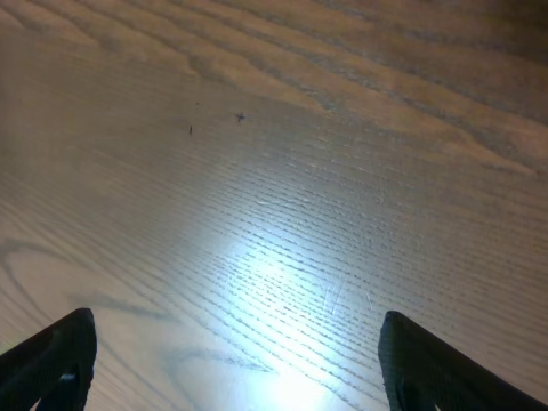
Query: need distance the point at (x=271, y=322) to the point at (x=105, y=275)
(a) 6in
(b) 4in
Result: a
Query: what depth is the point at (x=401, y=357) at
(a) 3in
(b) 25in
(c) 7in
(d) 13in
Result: a
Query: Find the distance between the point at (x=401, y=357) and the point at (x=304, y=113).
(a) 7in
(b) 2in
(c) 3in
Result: a
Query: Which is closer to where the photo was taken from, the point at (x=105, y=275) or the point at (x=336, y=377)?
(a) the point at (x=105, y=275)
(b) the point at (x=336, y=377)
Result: b
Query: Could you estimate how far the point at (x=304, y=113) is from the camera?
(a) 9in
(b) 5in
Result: a
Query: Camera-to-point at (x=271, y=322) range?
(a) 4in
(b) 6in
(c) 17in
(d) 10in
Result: d
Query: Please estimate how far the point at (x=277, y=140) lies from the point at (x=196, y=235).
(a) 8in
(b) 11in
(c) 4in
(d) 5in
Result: c
